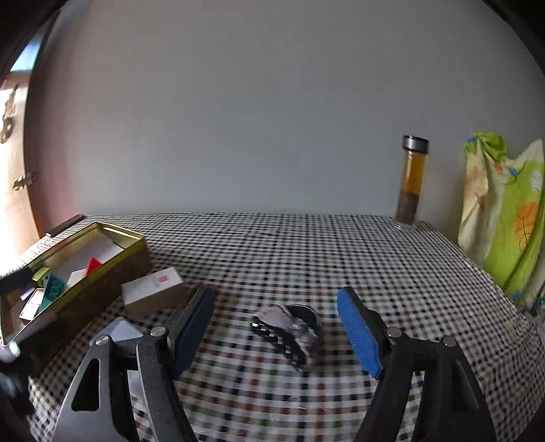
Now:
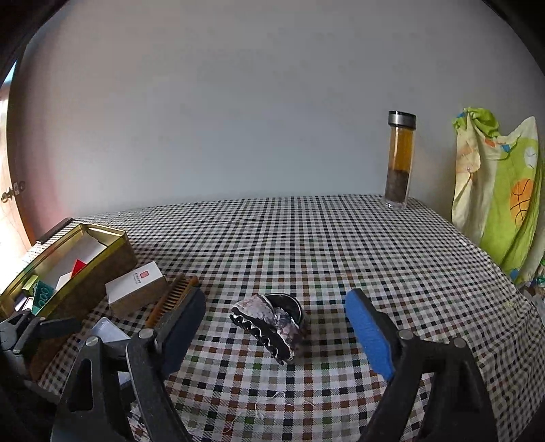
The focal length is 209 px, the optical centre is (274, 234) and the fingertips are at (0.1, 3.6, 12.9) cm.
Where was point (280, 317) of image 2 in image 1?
[298, 326]
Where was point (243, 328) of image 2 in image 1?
[260, 336]
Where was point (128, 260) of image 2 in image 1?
[145, 263]
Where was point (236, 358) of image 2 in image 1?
[253, 364]
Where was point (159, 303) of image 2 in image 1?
[177, 309]
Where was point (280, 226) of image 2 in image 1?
[295, 242]
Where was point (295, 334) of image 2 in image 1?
[313, 342]
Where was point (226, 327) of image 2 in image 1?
[244, 335]
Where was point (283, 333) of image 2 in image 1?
[301, 341]
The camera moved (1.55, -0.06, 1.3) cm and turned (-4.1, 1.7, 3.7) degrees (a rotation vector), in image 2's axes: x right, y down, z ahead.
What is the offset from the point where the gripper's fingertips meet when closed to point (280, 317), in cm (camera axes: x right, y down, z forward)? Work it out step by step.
In image 1: (298, 326)
Lens distortion: too large to triangulate
Depth by eye ≈ 15.2 cm
Right of the camera ≈ 0.4 cm
Down from the camera ≈ 6.4 cm
Offset = (right, down, depth) − fingertips = (0.4, 6.4, 15.2) − (0.1, 3.6, 12.9) = (0.3, 2.8, 2.3) cm
Would closing now pinch that exact spot? no
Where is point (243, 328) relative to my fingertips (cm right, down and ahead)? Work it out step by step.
In image 1: (260, 336)
Lens distortion: too large to triangulate
Depth by eye ≈ 16.9 cm
Right of the camera ≈ -2.8 cm
Down from the camera ≈ 8.3 cm
Offset = (right, down, depth) − fingertips = (-2.8, 8.3, 16.9) − (0.1, 3.6, 12.9) = (-2.9, 4.7, 4.0) cm
Would closing now pinch that exact spot? no
